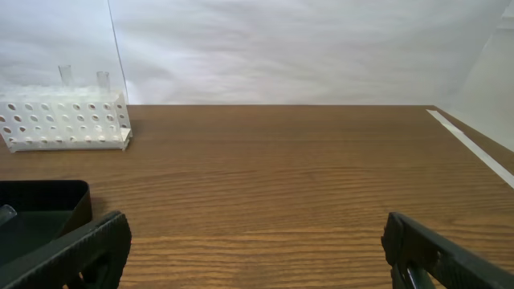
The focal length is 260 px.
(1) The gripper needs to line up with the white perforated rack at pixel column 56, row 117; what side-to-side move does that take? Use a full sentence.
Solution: The off-center distance of the white perforated rack from the gripper centerline is 332 millimeters to the left.
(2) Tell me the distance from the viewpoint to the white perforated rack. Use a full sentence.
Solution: In camera coordinates, the white perforated rack has a depth of 406 millimeters.
